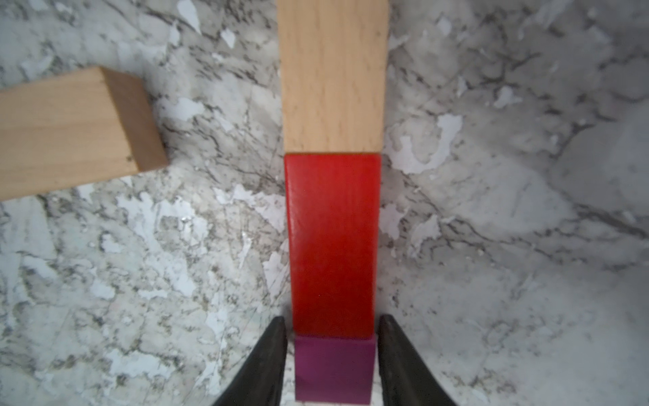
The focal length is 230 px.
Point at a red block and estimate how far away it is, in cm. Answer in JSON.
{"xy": [332, 183], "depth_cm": 6.9}
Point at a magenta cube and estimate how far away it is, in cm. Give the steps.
Pixel: (334, 362)
Opposite edges: (295, 369), (373, 370)
Span in pixels = √((373 - 295)² + (370 - 369)²) = 78 px
True span ≈ 3.0 cm
Depth = focal length × true span / span in pixels = 230 × 3.0 / 78 = 8.8 cm
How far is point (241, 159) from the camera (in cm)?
8.2
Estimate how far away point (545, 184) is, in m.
0.08
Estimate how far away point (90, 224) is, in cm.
9.1
